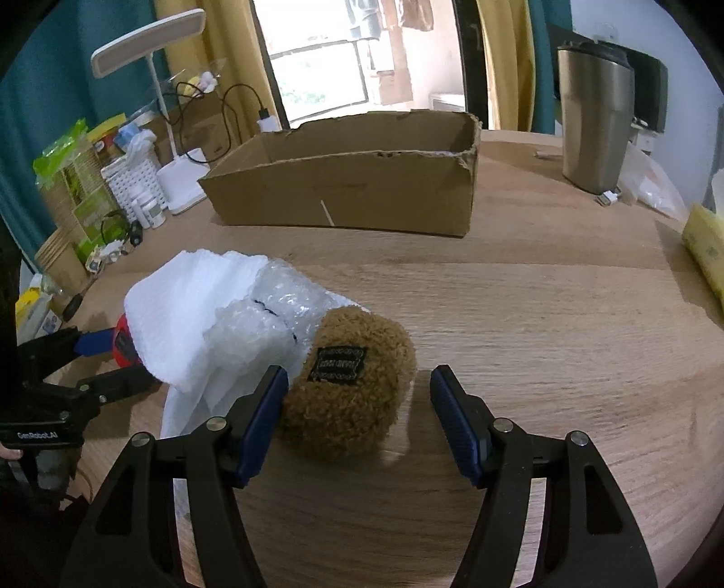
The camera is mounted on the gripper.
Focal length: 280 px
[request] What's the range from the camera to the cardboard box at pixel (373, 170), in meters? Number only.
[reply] 0.168
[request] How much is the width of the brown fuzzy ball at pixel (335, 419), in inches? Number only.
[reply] 1.6
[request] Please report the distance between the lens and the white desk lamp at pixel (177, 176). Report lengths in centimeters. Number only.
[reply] 36.3
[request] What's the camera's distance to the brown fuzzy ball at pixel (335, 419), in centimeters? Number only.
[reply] 9.3
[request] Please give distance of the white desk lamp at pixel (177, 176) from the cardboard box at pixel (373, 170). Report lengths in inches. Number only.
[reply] 15.2
